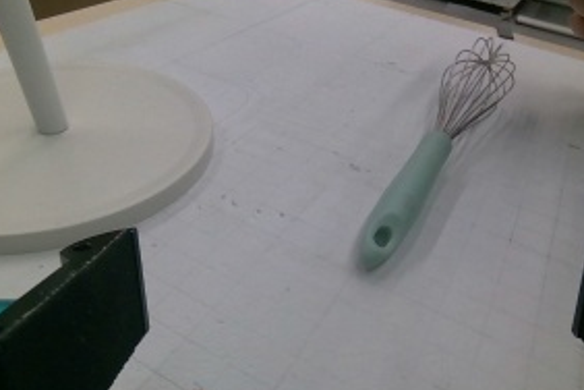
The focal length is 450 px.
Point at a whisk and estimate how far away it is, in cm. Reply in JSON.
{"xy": [477, 81], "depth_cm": 46.0}
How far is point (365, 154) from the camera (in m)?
0.332
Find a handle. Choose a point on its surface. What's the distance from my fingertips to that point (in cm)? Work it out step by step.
Where the fingertips would meet: at (353, 251), depth ≈ 11.4 cm
Handle: at (396, 212), depth ≈ 25.1 cm
Ahead = object depth - fingertip depth = 25.1 - 11.4 = 13.7 cm
Right of the fingertips ≈ 3.6 cm
Down from the fingertips ≈ -1.3 cm
Total distance = sqrt(ahead^2 + right^2 + down^2) = sqrt(13.7^2 + 3.6^2 + (-1.3)^2) = 14.2 cm
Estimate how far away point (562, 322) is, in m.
0.233
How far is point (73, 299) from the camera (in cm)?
7.1
